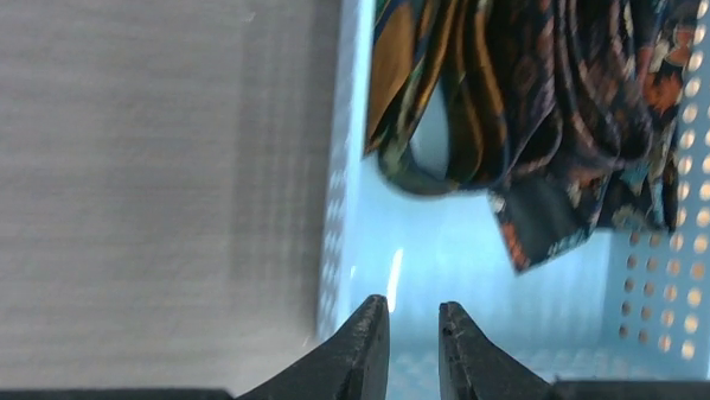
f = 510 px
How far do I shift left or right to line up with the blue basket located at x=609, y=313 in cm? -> right: 13
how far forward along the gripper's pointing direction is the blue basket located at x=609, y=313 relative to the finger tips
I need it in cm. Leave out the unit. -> 10
